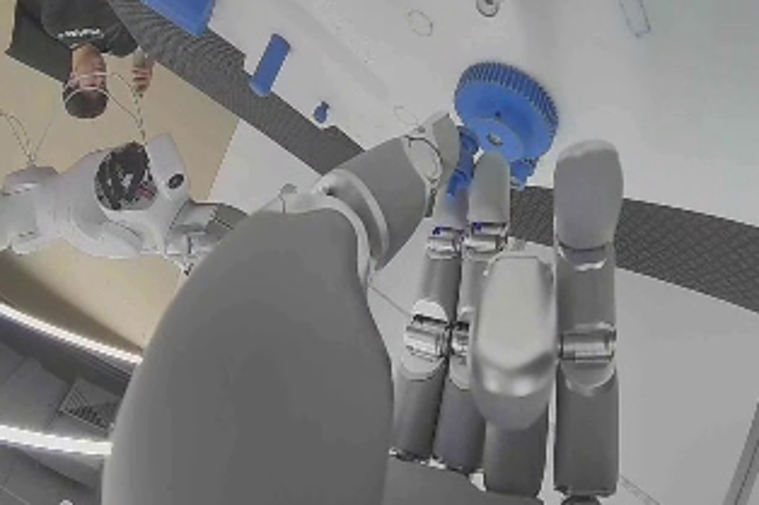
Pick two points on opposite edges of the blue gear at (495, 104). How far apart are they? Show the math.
Physical span ≈ 5.7 cm
Opposite edges: (460, 78), (549, 144)
Span in pixels = √((549 − 460)² + (144 − 78)²) = 111 px
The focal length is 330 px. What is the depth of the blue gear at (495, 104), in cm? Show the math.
Depth = focal length × physical span ÷ span in pixels = 330 × 5.7 ÷ 111 = 16.9 cm
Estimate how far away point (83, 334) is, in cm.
223.1
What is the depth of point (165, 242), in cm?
33.6
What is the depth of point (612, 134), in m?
0.14
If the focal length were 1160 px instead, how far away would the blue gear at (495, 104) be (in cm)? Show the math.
Depth = focal length × physical span ÷ span in pixels = 1160 × 5.7 ÷ 111 = 59.6 cm
